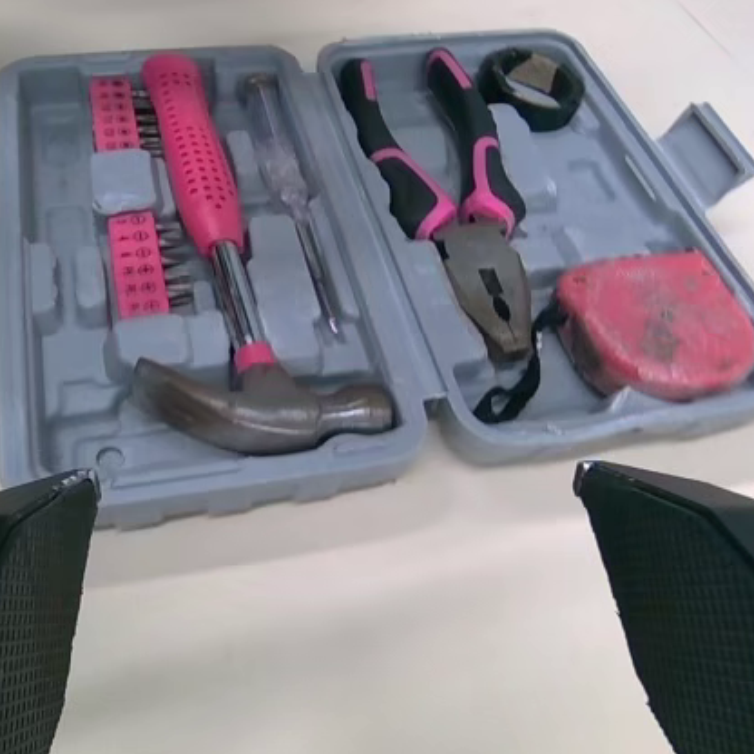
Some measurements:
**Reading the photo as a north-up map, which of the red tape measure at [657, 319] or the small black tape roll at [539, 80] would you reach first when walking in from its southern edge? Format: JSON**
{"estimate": "the red tape measure"}

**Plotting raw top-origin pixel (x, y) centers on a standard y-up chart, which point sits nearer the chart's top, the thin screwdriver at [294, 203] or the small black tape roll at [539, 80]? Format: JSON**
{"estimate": "the thin screwdriver"}

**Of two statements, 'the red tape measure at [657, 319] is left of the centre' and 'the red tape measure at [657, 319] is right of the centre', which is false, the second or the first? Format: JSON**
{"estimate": "the first"}

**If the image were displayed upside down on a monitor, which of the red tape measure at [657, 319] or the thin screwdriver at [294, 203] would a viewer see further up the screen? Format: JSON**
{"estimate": "the red tape measure"}

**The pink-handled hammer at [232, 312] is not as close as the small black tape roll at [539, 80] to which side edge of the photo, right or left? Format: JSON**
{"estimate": "right"}

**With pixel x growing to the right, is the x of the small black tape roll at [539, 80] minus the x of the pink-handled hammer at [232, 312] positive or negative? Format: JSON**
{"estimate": "positive"}

